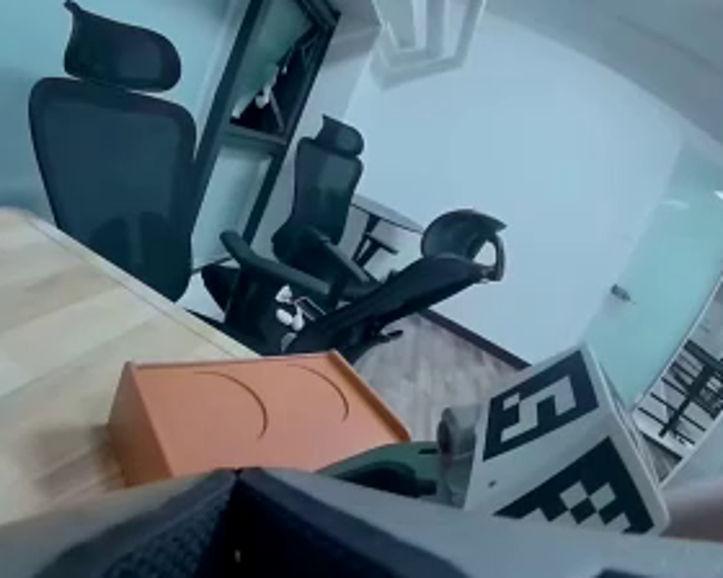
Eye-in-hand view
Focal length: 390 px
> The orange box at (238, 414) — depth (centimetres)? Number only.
30.0
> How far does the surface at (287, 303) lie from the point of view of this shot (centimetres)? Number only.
146.0
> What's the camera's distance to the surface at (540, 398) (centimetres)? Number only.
17.6
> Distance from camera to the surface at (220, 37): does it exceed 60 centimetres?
yep
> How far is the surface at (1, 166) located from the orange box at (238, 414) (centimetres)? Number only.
96.0
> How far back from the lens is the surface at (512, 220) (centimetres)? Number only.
325.5
